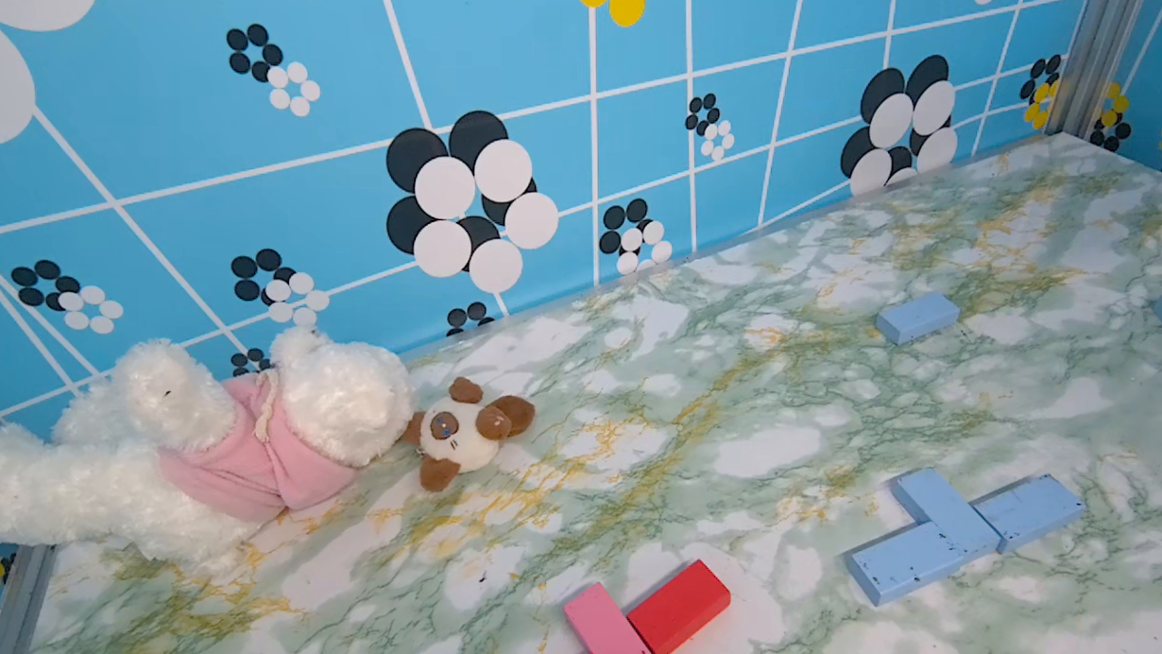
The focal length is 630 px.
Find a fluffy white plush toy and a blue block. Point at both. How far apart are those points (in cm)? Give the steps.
Fluffy white plush toy: pixel (176, 458), depth ≈ 40.4 cm
Blue block: pixel (931, 313), depth ≈ 54.9 cm
Difference in the image plane ≈ 57.4 cm
Depth difference = 54.9 - 40.4 = 14.5 cm
Total distance = √(difference in the image plane² + depth difference²) = √(57.4² + 14.5²) = 59.2 cm
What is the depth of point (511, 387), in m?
0.582
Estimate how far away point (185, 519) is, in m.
0.426
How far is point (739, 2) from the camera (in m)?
0.589
